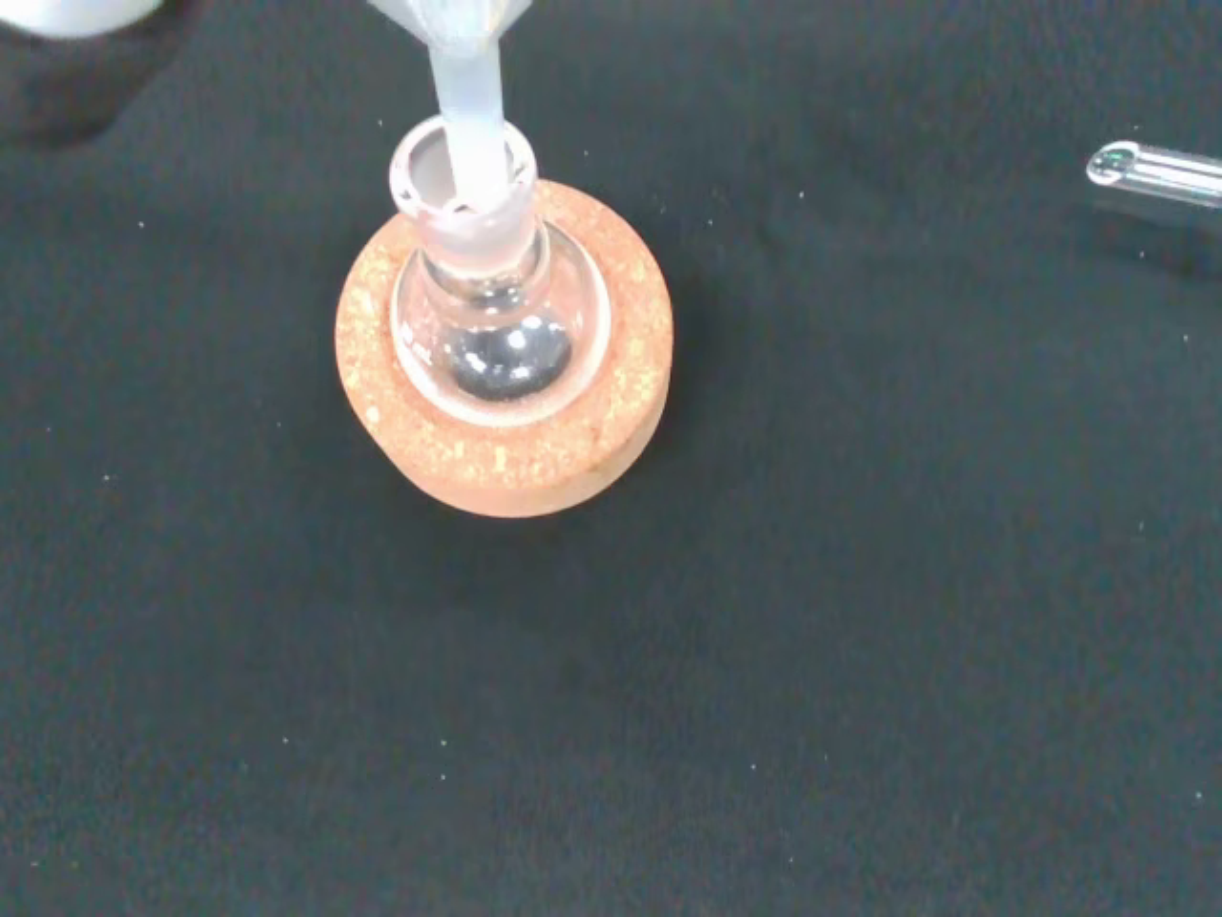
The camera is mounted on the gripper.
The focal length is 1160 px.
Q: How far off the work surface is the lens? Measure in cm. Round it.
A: 28 cm
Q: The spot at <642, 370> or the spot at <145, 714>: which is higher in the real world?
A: The spot at <642, 370>
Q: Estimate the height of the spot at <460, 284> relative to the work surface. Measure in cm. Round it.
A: 7 cm
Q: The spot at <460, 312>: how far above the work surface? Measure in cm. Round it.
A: 5 cm
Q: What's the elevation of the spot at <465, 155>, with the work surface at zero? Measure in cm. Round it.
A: 10 cm
